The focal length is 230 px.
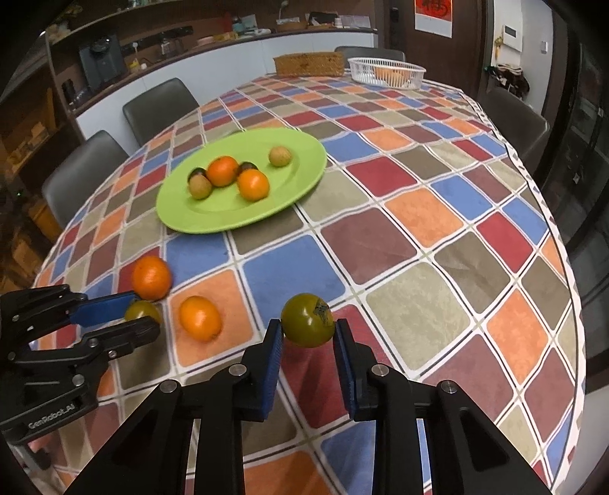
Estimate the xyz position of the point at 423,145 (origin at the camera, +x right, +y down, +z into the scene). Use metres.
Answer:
(0.178, -0.181, 0.300)

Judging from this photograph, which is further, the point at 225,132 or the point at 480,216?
the point at 225,132

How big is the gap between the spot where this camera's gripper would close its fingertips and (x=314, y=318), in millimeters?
21

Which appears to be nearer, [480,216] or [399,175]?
[480,216]

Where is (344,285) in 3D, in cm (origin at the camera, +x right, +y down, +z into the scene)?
(2.8, 1.7, 17.9)

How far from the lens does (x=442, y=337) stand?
146 millimetres

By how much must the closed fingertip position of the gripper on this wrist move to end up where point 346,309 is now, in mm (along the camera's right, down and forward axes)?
(27, -2, 39)

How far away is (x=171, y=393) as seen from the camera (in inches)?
2.40

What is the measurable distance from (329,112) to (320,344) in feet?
1.450

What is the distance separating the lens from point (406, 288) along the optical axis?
0.172 m

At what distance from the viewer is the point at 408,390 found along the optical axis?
65 millimetres

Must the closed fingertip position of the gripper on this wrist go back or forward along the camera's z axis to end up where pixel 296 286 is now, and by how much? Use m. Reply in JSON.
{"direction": "forward", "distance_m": 0.053}

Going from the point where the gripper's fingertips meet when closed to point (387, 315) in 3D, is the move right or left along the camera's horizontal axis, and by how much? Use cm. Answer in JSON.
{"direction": "right", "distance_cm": 5.7}

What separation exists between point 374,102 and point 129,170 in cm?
57.5

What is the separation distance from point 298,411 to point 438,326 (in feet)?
0.380

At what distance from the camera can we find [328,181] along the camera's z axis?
0.837 feet

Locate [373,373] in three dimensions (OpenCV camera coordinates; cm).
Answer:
(2.4, 4.0, 7.6)

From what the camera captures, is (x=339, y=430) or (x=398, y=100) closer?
(x=339, y=430)

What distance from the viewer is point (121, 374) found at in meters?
0.143

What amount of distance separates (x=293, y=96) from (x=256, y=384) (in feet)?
2.069

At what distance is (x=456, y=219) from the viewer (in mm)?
209

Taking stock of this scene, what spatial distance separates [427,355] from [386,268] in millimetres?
78

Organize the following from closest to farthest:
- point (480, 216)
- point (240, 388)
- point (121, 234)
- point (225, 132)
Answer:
point (240, 388) → point (480, 216) → point (121, 234) → point (225, 132)

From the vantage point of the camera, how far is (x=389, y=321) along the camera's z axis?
15.9cm

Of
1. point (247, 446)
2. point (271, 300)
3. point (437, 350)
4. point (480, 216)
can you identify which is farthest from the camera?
point (480, 216)

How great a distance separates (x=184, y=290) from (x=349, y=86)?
0.687m

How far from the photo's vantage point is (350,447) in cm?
11.2
